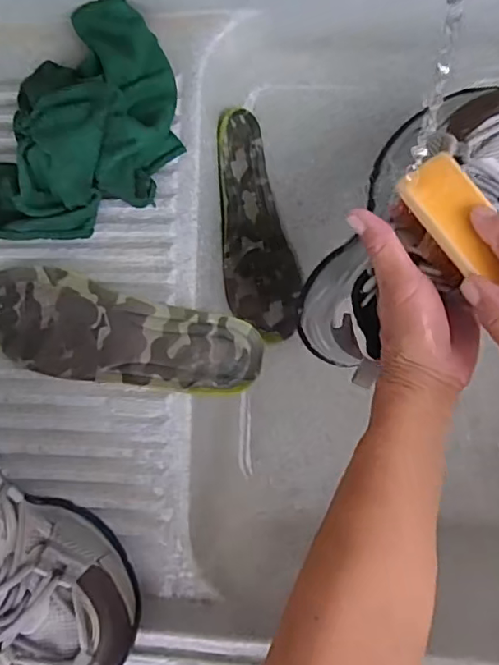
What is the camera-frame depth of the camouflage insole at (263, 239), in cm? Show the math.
Edge pixels: (246, 109), (266, 341)
Physical span across the line of sight ≈ 22.5 cm
Span in the image = √((266 - 246)² + (341 - 109)²) = 233 px
Focal length ≈ 540 px
Distance from the camera = focal length · physical span / span in the image = 540 · 22.5 / 233 = 52.1 cm
